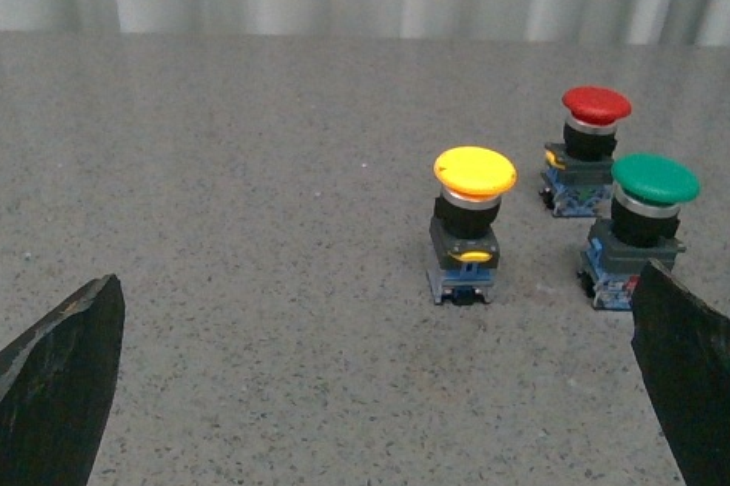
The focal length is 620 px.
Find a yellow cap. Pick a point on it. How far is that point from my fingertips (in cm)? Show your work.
Where the fingertips would meet: pixel (365, 290), depth ≈ 10.2 cm
Yellow cap: pixel (471, 170), depth ≈ 29.0 cm
Forward = object depth - fingertip depth = 29.0 - 10.2 = 18.8 cm
Right of the fingertips ≈ 6.6 cm
Down from the fingertips ≈ -1.7 cm
Straight-line distance = √(forward² + right² + down²) = √(18.8² + 6.6² + (-1.7)²) = 20.0 cm
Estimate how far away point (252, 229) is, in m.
0.37
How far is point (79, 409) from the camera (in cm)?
8.3
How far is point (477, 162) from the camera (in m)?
0.29
